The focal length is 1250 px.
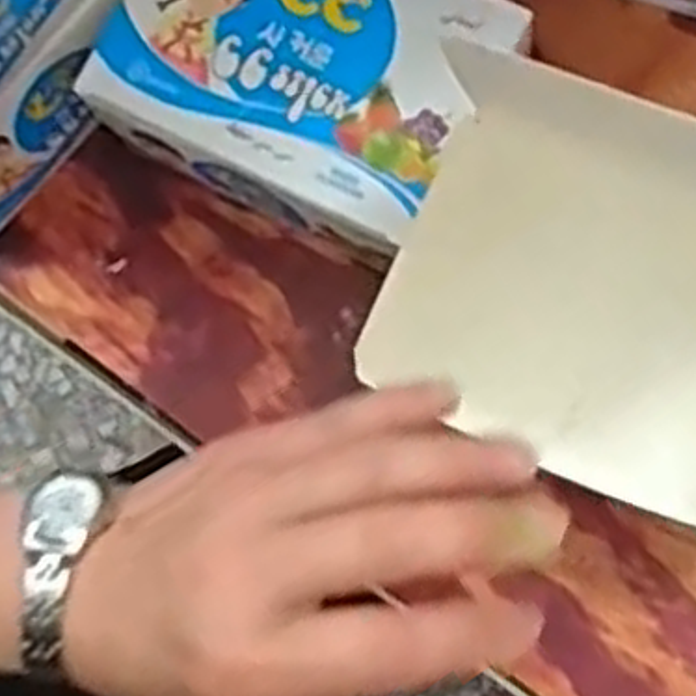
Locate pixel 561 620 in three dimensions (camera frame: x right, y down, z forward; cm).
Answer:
(8.1, 10.2, 48.3)

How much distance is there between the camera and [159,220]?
0.532 meters

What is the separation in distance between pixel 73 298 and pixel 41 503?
6.66 inches

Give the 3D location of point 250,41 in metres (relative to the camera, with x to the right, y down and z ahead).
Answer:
(-0.036, -0.113, 0.458)

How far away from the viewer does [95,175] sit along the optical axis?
0.543 meters

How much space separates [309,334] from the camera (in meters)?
0.515

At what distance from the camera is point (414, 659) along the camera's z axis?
33.1 centimetres

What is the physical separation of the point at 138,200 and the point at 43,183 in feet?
0.128

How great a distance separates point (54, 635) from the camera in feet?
1.208

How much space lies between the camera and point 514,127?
1.466ft

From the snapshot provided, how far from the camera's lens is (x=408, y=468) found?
34.1 cm

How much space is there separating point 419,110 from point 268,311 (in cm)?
11.5

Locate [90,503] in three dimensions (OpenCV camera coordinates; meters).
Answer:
(-0.073, 0.044, 0.378)

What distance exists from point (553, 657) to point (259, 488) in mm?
184

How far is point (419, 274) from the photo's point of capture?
474mm

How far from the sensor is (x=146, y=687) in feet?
1.152

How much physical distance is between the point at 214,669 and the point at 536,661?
0.186 metres
